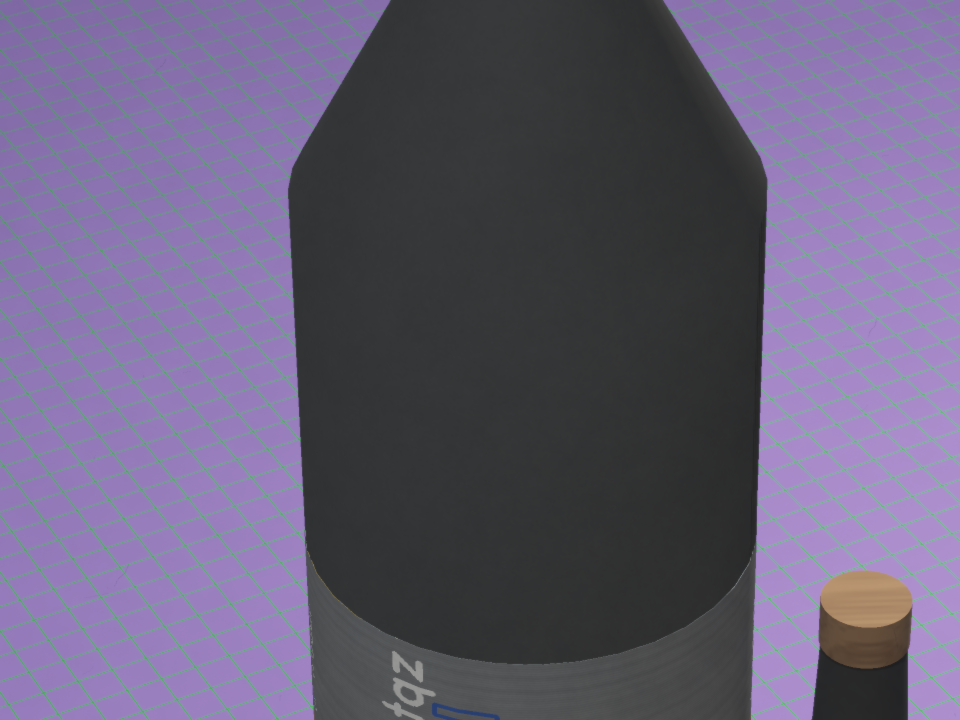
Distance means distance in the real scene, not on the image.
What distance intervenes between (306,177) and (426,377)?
1.77 inches

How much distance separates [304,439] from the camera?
0.74 m

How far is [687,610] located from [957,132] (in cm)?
124.3

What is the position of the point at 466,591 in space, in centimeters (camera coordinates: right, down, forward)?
(-0.2, 4.3, 72.2)

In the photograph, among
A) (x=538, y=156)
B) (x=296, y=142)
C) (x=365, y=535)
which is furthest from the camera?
(x=296, y=142)

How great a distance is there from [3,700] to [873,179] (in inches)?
21.56

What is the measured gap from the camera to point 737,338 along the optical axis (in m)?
0.71

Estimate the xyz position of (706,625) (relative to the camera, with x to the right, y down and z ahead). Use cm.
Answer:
(4.3, 5.0, 74.3)

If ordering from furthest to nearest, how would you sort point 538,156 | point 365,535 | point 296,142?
1. point 296,142
2. point 365,535
3. point 538,156

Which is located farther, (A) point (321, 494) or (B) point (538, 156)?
(A) point (321, 494)

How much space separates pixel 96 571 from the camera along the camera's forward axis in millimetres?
1673

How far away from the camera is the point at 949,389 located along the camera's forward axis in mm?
1773

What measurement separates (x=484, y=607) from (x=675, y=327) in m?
0.07

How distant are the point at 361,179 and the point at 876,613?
60.7 cm

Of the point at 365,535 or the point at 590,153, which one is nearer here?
the point at 590,153

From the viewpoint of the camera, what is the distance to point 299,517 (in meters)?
1.70

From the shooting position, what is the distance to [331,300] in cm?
70.5

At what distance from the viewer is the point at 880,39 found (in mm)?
2029

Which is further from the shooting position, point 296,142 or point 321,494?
point 296,142

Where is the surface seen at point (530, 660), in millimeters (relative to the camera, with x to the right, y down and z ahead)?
(9, 56, 729)

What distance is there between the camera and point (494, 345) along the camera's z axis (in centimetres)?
68.9

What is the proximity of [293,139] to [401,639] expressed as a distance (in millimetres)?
1234

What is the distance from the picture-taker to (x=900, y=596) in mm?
1280
